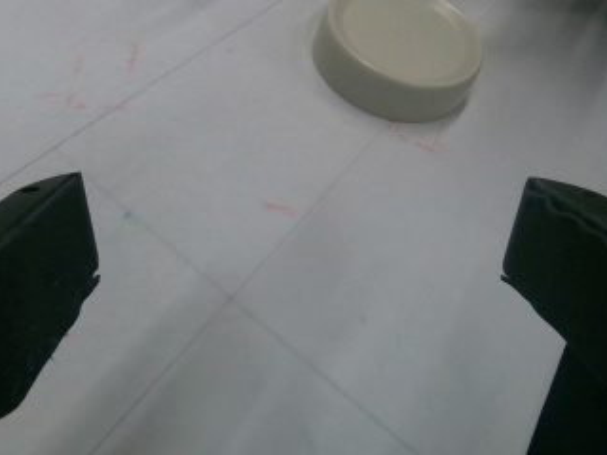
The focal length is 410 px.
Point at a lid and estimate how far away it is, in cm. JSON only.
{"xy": [397, 55], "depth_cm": 19.2}
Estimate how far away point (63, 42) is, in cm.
18.8
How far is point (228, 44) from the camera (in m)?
0.205
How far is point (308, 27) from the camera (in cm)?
22.2
